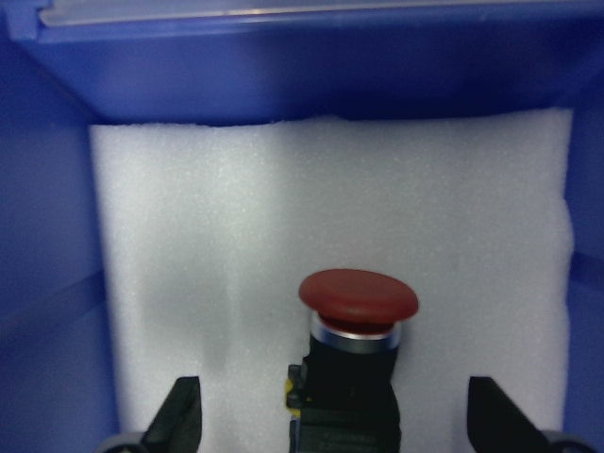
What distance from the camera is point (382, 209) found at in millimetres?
178

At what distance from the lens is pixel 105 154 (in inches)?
6.96

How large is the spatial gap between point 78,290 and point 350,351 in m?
0.11

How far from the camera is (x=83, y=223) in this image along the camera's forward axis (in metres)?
0.17

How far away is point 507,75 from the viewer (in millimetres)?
154

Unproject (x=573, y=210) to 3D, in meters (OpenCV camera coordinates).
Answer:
(0.103, -0.006, 0.172)

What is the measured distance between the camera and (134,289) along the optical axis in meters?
0.18

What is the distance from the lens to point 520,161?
0.17 meters

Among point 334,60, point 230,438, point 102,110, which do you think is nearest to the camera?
point 334,60

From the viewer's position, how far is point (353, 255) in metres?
0.18

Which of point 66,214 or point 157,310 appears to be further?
point 157,310

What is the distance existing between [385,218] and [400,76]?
2.16 inches

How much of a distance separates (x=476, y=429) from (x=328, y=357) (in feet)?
0.17

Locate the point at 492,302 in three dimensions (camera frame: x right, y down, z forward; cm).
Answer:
(7.6, 3.2, 18.4)

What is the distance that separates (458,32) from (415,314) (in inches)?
4.29

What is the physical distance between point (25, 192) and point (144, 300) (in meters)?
0.06

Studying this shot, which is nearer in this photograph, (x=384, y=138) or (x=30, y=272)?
(x=30, y=272)

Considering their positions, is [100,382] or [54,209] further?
[100,382]

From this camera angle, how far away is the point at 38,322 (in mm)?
151

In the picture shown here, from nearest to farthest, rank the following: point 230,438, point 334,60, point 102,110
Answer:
point 334,60, point 102,110, point 230,438

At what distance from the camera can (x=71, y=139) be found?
167 millimetres

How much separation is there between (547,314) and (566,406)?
3.7cm

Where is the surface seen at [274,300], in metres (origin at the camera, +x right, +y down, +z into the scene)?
(-0.015, 0.031, 0.186)
